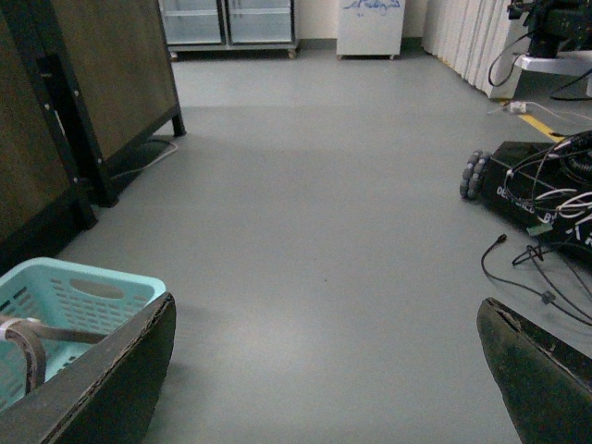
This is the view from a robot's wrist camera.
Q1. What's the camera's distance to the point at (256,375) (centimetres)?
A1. 68.4 cm

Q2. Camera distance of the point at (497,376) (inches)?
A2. 3.6 in

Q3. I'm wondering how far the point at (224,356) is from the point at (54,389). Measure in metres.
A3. 0.694 m

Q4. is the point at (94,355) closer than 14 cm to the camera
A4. Yes

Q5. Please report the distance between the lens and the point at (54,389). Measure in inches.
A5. 2.6 in

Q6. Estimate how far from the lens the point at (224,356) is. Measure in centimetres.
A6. 71.5 cm

